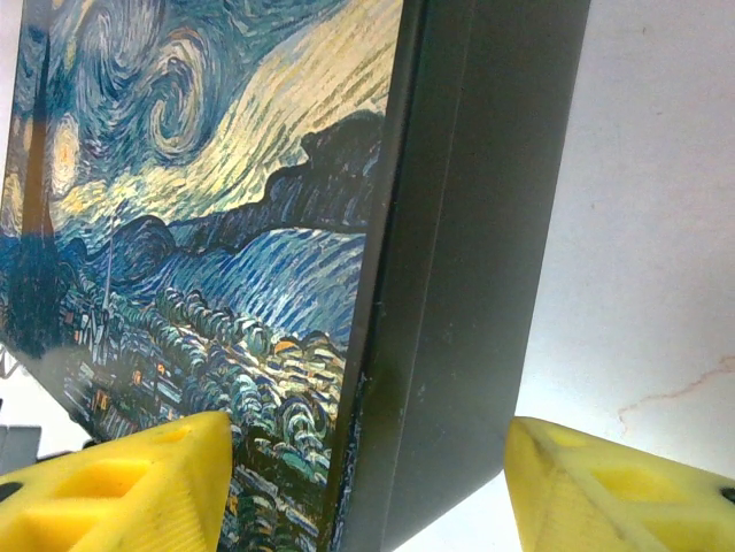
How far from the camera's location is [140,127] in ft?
0.400

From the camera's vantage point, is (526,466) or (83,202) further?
(83,202)

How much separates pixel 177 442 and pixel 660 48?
0.496 feet

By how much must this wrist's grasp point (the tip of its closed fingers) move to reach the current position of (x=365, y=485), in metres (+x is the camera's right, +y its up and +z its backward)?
(-0.001, -0.001, 0.019)

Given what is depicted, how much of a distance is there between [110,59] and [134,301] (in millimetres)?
77

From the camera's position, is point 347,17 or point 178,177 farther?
point 178,177

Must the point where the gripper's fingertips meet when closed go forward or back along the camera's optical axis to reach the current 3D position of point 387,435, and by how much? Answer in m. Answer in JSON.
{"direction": "back", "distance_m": 0.018}

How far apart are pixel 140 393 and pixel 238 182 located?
0.065 meters

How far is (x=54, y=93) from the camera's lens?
17.0 centimetres

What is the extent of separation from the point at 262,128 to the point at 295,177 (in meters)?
0.015

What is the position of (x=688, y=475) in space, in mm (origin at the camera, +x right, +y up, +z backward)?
(49, -30, -67)

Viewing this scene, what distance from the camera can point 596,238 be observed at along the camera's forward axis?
12.8 centimetres

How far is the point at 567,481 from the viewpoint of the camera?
6.7 cm

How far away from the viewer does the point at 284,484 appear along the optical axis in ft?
0.265

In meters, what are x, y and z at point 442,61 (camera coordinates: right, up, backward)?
(0.012, 0.033, -0.070)

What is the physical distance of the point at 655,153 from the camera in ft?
0.395

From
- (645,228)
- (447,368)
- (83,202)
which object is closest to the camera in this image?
(447,368)

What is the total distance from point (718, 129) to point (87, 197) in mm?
182

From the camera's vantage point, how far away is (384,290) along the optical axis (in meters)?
0.069

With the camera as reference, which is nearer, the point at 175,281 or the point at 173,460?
the point at 173,460

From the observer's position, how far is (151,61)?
119mm

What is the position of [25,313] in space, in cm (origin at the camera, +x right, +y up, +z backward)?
(-13.8, -1.6, -18.2)

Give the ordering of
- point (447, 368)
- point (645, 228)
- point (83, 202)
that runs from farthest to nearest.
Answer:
point (83, 202)
point (645, 228)
point (447, 368)

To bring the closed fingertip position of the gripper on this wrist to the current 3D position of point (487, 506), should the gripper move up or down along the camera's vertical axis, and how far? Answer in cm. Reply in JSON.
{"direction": "down", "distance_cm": 4.1}

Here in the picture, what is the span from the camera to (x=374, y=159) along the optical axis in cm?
7.0

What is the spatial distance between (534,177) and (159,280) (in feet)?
0.315

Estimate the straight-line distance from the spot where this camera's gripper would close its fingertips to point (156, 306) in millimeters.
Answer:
63
